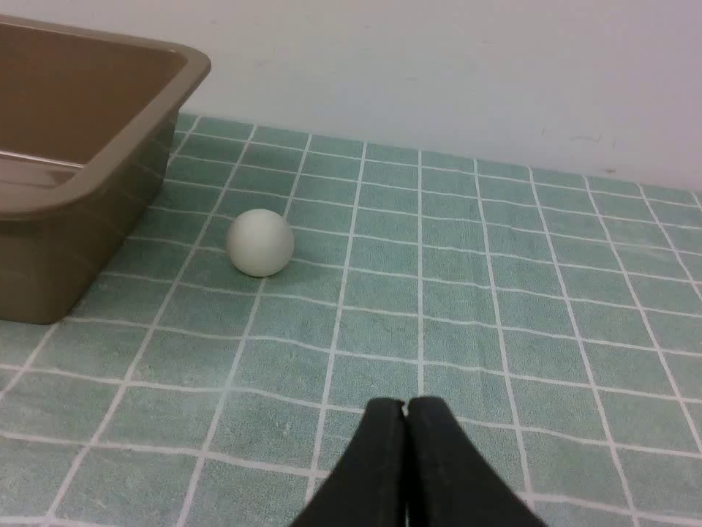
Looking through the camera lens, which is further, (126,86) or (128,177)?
(126,86)

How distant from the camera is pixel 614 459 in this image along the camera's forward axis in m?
0.32

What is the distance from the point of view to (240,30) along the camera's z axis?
55.7cm

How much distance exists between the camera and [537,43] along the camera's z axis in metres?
0.54

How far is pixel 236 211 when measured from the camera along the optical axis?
477mm

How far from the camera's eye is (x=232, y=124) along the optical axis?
0.59 metres

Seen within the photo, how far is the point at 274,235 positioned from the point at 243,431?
0.13m

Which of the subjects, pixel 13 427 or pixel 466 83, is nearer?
pixel 13 427

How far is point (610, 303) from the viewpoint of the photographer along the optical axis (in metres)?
0.43

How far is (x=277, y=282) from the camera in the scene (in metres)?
0.41

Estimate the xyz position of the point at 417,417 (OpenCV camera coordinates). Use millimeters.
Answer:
(11, 24, 104)

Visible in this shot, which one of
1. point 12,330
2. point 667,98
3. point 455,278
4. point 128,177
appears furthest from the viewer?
point 667,98

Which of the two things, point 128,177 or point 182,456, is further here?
point 128,177

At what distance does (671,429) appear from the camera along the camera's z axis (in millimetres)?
340

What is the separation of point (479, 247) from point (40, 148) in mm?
324

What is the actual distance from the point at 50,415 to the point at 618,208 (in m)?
0.44

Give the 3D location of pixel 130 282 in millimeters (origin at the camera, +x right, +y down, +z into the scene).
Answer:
(-129, 11, 398)

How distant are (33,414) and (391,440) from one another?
10.47 inches

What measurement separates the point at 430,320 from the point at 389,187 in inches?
6.52

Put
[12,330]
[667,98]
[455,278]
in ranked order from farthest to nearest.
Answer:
[667,98], [455,278], [12,330]

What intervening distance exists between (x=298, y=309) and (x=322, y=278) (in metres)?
0.04

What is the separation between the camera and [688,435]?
1.110ft

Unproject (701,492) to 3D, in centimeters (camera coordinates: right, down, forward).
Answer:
(16.7, 10.9, 30.9)
